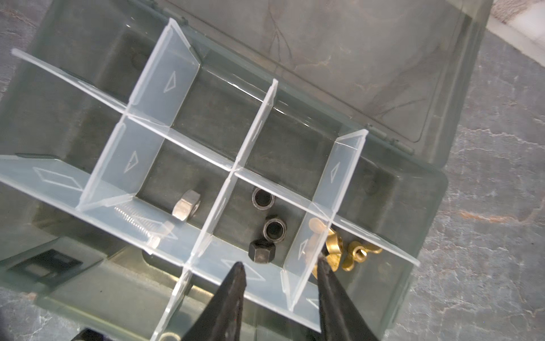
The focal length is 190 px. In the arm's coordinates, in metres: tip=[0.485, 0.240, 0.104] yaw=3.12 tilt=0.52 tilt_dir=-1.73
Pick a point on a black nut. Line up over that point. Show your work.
Black nut: at (262, 250)
Spot straight below the gripper: (273, 231)
Offset right in the picture ≈ -0.010 m
Offset up in the picture ≈ -0.011 m
Picture right, in the arm's axes = (cos(yaw), sin(yaw)) = (cos(3.12), sin(3.12)) = (-1.000, 0.022)
Picture up, in the arm's axes = (-sin(yaw), cos(yaw)) = (-0.022, -1.000)
Move = offset right * picture right + offset up * picture up = -0.010 * (-1.000, 0.022) + (-0.011) * (-0.022, -1.000) = (0.010, 0.011) m
New position = tip + move = (0.485, 0.240) + (0.010, 0.011) = (0.495, 0.251) m
Distance to move = sqrt(0.010^2 + 0.011^2) = 0.015 m
Already lined up (within 0.02 m)? 0.015 < 0.02, so yes
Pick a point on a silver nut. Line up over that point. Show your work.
Silver nut: at (188, 204)
Spot straight below the gripper: (273, 231)
Offset right in the picture ≈ -0.070 m
Offset up in the picture ≈ 0.026 m
Picture right, in the arm's axes = (cos(yaw), sin(yaw)) = (cos(3.12), sin(3.12)) = (-1.000, 0.022)
Picture up, in the arm's axes = (-sin(yaw), cos(yaw)) = (-0.022, -1.000)
Move = offset right * picture right + offset up * picture up = -0.070 * (-1.000, 0.022) + 0.026 * (-0.022, -1.000) = (0.069, -0.028) m
New position = tip + move = (0.485, 0.240) + (0.069, -0.028) = (0.554, 0.212) m
Distance to move = sqrt(0.069^2 + (-0.028)^2) = 0.074 m
Already lined up (within 0.02 m)? 0.074 >= 0.02, so no
